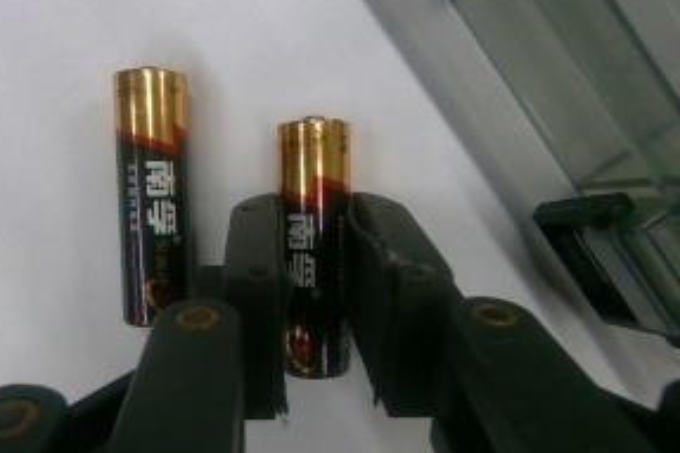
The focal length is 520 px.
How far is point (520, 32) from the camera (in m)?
0.10
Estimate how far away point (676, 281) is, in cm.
7.7
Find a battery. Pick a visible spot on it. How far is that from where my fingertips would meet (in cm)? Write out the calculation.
Where the fingertips would meet: pixel (317, 278), depth ≈ 11.2 cm
Battery: pixel (313, 138), depth ≈ 8.8 cm
Ahead = object depth - fingertip depth = 8.8 - 11.2 = -2.4 cm
Right of the fingertips ≈ -0.2 cm
Down from the fingertips ≈ -2.5 cm
Total distance = √(ahead² + right² + down²) = √((-2.4)² + (-0.2)² + (-2.5)²) = 3.5 cm
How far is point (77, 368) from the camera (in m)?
0.12
